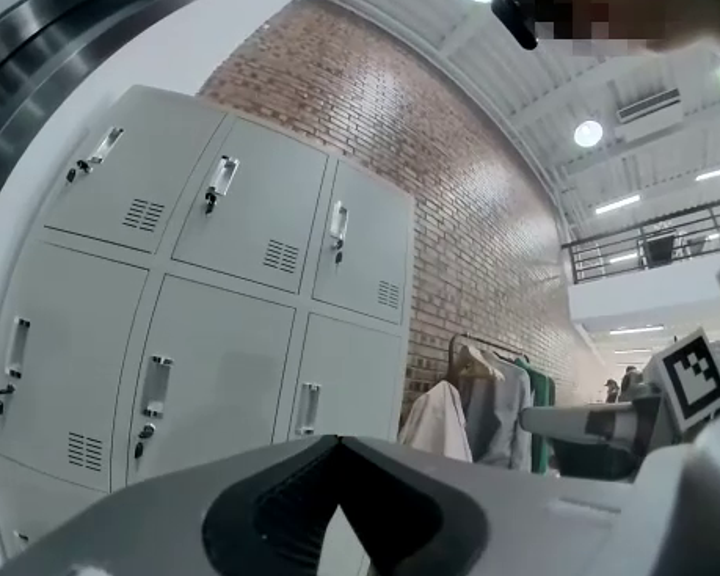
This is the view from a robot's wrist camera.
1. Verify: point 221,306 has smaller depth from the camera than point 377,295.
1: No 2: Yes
2
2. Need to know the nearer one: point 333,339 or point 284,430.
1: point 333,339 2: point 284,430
2
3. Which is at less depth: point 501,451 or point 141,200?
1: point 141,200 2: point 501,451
1
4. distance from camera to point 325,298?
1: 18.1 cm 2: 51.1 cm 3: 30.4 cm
2
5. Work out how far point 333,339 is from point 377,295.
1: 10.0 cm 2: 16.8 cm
2
